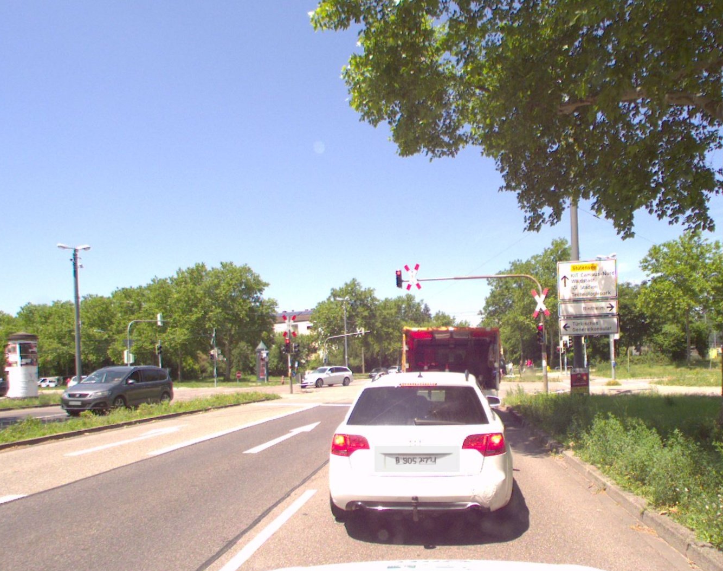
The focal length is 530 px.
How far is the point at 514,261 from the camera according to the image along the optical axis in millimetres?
68903

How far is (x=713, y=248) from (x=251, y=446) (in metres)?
52.6

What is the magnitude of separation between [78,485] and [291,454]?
3.10 metres

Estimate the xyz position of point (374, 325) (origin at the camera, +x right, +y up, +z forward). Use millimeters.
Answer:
(2266, -6113, 78100)

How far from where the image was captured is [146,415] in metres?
16.2

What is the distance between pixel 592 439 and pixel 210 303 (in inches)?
2692

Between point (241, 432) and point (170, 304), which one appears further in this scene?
point (170, 304)

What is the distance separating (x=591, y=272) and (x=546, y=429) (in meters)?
9.54

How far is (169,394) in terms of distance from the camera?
22.3 meters

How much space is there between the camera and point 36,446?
11.4 meters

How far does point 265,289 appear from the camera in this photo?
76287 mm

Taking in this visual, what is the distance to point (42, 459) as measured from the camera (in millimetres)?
9453

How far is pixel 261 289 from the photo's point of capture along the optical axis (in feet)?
250

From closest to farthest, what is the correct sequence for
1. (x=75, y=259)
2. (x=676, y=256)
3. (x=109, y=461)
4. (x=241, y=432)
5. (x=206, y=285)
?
1. (x=109, y=461)
2. (x=241, y=432)
3. (x=75, y=259)
4. (x=676, y=256)
5. (x=206, y=285)

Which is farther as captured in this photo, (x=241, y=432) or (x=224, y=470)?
(x=241, y=432)

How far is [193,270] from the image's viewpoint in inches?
2901

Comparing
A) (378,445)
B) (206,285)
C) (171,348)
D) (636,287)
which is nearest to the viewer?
(378,445)

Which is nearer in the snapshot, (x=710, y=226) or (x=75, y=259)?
(x=710, y=226)

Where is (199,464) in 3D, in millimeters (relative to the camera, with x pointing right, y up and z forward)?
(-2479, -2762, 8184)

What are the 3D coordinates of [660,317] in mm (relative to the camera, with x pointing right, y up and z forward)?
(35158, -3605, 58004)

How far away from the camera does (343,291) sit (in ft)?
257

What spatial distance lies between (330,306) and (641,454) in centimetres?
7092

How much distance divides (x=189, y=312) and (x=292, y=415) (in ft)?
190
